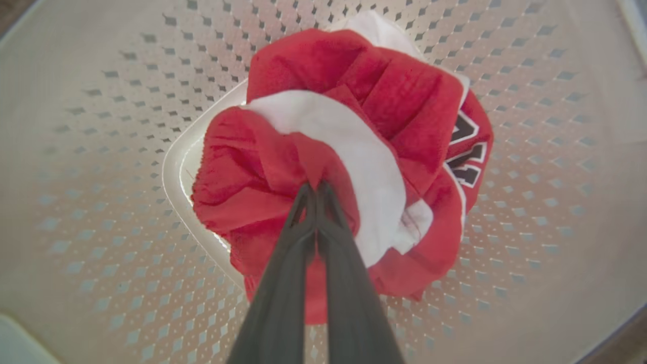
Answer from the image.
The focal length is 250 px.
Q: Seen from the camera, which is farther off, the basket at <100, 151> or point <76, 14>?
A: the basket at <100, 151>
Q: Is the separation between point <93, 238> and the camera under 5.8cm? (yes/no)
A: no
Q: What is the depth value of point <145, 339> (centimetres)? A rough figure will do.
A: 14cm
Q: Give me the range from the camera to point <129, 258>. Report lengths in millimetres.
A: 155mm
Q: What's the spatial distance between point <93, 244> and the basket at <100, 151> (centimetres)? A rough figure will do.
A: 5cm
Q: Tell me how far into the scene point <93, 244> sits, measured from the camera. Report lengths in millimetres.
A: 136mm
